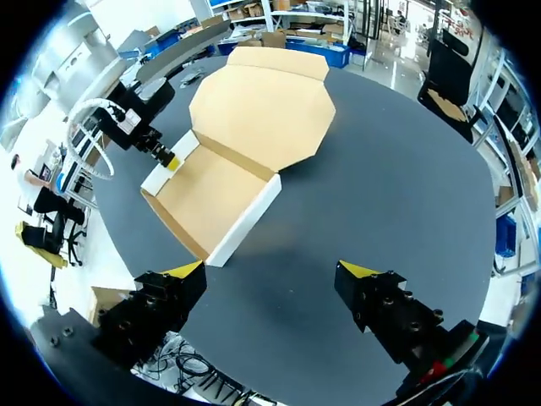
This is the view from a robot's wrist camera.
Prompt: Less than 40 cm between the lens and the spot at (235, 221)? Yes or no?
Response: yes

Prompt: In terms of depth, which comes first from the camera: the spot at (270, 238) or the spot at (210, 194)?
Response: the spot at (270, 238)

Prompt: How much extra depth does the spot at (322, 71) have over the spot at (353, 272)?
Response: 8.3 cm

Prompt: Is the spot at (296, 341) in excess of 40 cm from the lens? Yes or no?
Response: no

Prompt: Checking: how far is the spot at (235, 221) from the spot at (270, 238)?
Response: 5.4 cm

